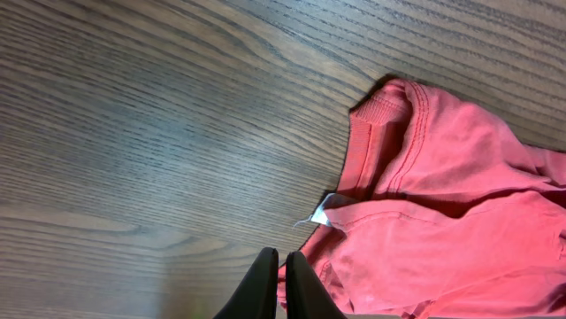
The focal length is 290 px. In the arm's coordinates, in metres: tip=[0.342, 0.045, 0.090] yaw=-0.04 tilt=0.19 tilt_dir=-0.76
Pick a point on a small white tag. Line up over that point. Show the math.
Small white tag: at (334, 200)
Going straight down, the gripper lands at: (260, 128)
Error right in the image ≈ 0.054 m
Error up in the image ≈ -0.064 m
Image right, in the arm's axes = (cos(yaw), sin(yaw)) = (cos(-0.04), sin(-0.04)) = (0.999, -0.040)
Image up, in the arm's axes = (-sin(yaw), cos(yaw)) = (0.040, 0.999)
Move = error right * image right + error up * image up = 0.054 * (0.999, -0.040) + (-0.064) * (0.040, 0.999) = (0.051, -0.066) m
New position = tip + move = (0.342, 0.045) + (0.051, -0.066) = (0.393, -0.021) m
Length of the move = sqrt(0.051^2 + (-0.066)^2) = 0.083 m
Already lined up (within 0.02 m)? 0.083 >= 0.02, so no
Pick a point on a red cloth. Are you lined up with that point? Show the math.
Red cloth: at (445, 248)
Going straight down, the gripper lands at: (260, 128)
Error right in the image ≈ 0.171 m
Error up in the image ≈ -0.137 m
Image right, in the arm's axes = (cos(yaw), sin(yaw)) = (cos(-0.04), sin(-0.04)) = (0.999, -0.040)
Image up, in the arm's axes = (-sin(yaw), cos(yaw)) = (0.040, 0.999)
Move = error right * image right + error up * image up = 0.171 * (0.999, -0.040) + (-0.137) * (0.040, 0.999) = (0.165, -0.144) m
New position = tip + move = (0.342, 0.045) + (0.165, -0.144) = (0.507, -0.099) m
Length of the move = sqrt(0.165^2 + (-0.144)^2) = 0.219 m
Lined up (within 0.02 m)? 0.219 >= 0.02, so no
